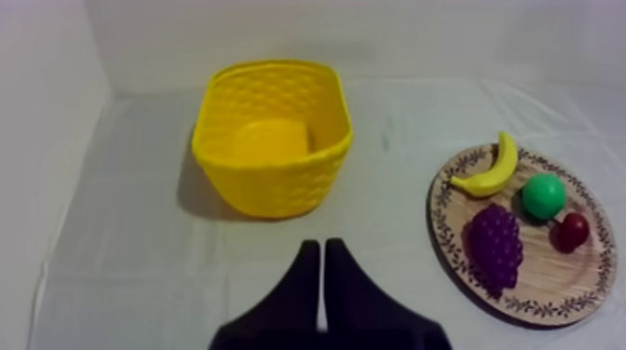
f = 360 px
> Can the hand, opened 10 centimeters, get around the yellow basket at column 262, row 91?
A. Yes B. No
B
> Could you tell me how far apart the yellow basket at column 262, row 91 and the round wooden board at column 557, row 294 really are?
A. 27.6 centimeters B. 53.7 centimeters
B
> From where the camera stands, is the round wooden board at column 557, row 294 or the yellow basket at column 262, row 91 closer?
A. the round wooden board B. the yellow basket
A
